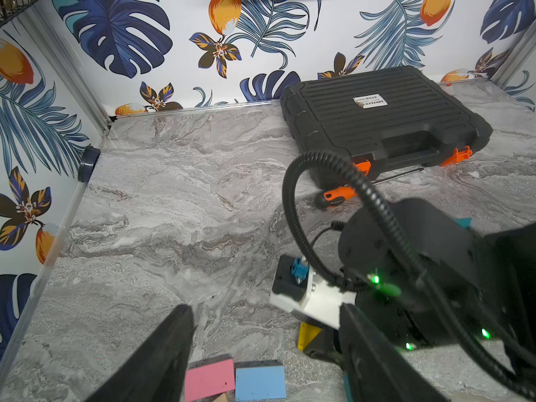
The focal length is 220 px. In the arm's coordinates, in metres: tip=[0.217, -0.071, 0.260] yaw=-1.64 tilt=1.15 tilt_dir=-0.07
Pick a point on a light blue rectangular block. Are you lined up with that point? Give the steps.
Light blue rectangular block: at (260, 381)
Where the gripper would land if lowered vertically: (266, 363)
Error right in the image ~ -0.006 m
Error up in the image ~ -0.017 m
Image right, in the arm's axes = (cos(yaw), sin(yaw)) = (cos(-1.64), sin(-1.64)) = (-0.069, -0.998)
Image up, in the arm's axes = (-sin(yaw), cos(yaw)) = (0.998, -0.069)
Move = error right * image right + error up * image up = -0.006 * (-0.069, -0.998) + (-0.017) * (0.998, -0.069) = (-0.017, 0.007) m
Goal = tip + move = (0.217, -0.071) + (-0.017, 0.007) = (0.200, -0.064) m
Distance to move = sqrt((-0.017)**2 + 0.007**2) = 0.018 m
Lined up (within 0.02 m)? 0.018 < 0.02, so yes
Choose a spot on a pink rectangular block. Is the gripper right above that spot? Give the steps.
Pink rectangular block: at (209, 379)
Where the gripper would land if lowered vertically: (266, 363)
Error right in the image ~ -0.069 m
Error up in the image ~ -0.015 m
Image right, in the arm's axes = (cos(yaw), sin(yaw)) = (cos(-1.64), sin(-1.64)) = (-0.069, -0.998)
Image up, in the arm's axes = (-sin(yaw), cos(yaw)) = (0.998, -0.069)
Move = error right * image right + error up * image up = -0.069 * (-0.069, -0.998) + (-0.015) * (0.998, -0.069) = (-0.010, 0.070) m
Goal = tip + move = (0.217, -0.071) + (-0.010, 0.070) = (0.207, -0.001) m
Distance to move = sqrt((-0.010)**2 + 0.070**2) = 0.071 m
Lined up (within 0.02 m)? 0.071 >= 0.02, so no
